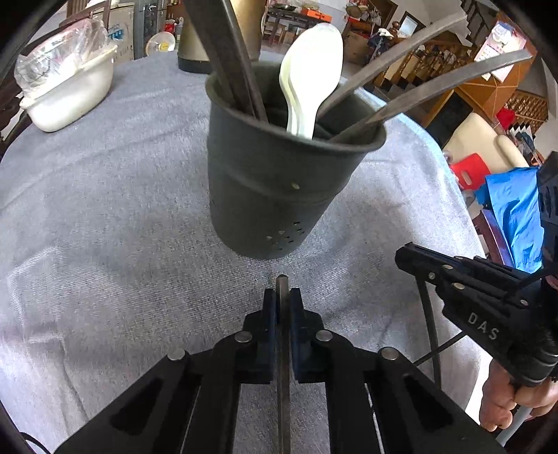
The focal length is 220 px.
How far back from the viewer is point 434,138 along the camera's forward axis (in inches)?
58.69

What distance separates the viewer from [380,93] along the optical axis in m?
2.003

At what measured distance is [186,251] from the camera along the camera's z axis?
0.408ft

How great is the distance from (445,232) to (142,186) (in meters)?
0.319

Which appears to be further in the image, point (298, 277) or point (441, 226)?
point (441, 226)

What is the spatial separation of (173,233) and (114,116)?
0.197m

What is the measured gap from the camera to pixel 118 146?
148 mm

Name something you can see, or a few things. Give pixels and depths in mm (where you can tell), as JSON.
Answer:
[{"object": "round worktop", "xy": [105, 217], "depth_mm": 118}, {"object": "thin dark metal utensil", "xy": [283, 367], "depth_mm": 99}, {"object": "white plastic spoon", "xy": [310, 80]}]

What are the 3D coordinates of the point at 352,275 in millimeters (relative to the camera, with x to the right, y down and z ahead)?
(53, 25, 146)

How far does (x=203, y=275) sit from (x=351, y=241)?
0.362 ft

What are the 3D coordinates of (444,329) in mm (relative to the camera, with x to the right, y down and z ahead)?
(159, 85, 145)

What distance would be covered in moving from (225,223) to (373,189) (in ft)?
0.517

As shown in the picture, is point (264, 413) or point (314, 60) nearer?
point (314, 60)

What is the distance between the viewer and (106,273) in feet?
0.336

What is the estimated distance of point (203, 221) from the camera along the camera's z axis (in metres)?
0.137

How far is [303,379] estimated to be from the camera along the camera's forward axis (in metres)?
0.062

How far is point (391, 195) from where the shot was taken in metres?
0.202

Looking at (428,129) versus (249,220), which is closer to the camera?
(249,220)
